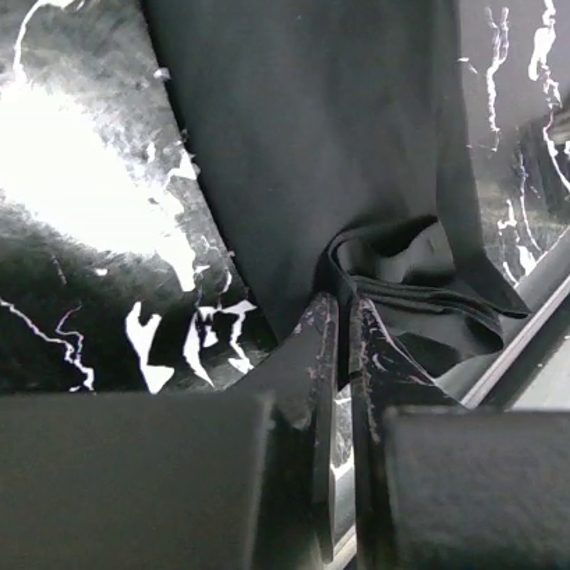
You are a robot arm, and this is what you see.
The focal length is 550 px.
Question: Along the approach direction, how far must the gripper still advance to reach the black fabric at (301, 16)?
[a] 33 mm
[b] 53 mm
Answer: [b] 53 mm

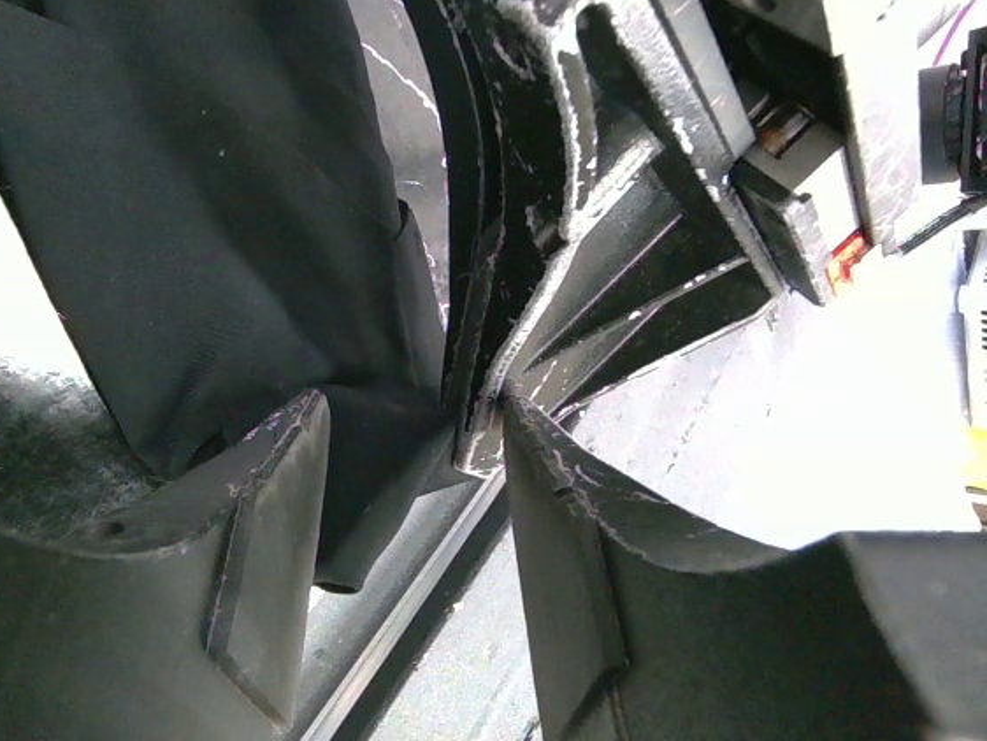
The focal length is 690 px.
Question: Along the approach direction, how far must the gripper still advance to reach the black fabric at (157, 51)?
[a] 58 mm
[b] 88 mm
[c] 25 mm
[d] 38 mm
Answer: [a] 58 mm

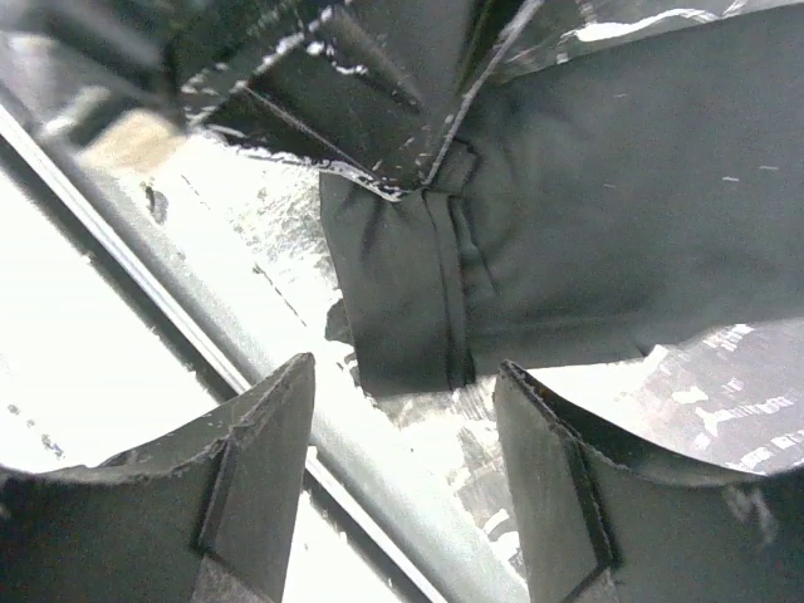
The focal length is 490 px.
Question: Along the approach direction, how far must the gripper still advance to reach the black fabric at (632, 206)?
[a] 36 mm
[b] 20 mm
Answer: [a] 36 mm

